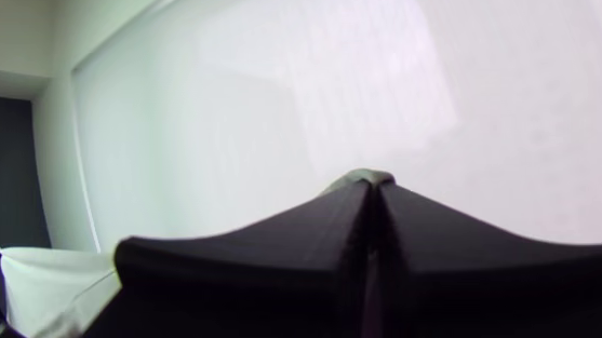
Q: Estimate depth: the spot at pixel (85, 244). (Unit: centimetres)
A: Depth: 126.6 cm.
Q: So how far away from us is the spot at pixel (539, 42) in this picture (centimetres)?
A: 51.9 cm from the camera.
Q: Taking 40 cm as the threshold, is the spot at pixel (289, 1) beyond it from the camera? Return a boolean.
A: true
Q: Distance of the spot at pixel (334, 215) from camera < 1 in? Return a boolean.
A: false
